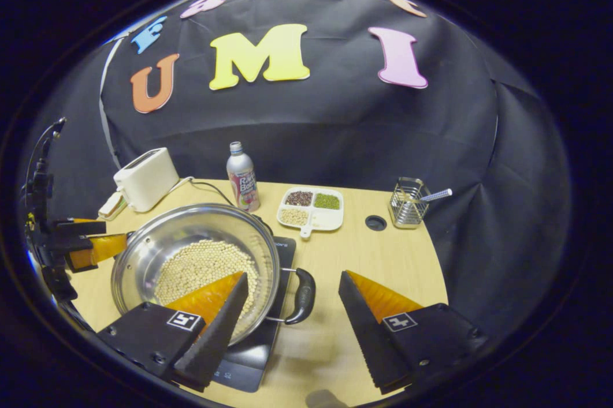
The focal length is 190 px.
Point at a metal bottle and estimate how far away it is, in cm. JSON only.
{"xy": [241, 175], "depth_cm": 40.9}
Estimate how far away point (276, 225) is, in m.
0.439
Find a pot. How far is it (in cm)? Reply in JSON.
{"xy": [203, 221], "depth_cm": 28.6}
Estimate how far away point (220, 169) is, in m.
0.716
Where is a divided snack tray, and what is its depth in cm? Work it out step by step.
Position in the image: (323, 218)
Edges: (277, 210), (342, 216)
Span in pixels = √((342 - 277)² + (216 - 210)²) = 65 px
True span ≈ 16.1 cm
Distance from the camera = focal length · true span / span in pixels = 190 · 16.1 / 65 = 47.1 cm
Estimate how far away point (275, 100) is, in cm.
50.7
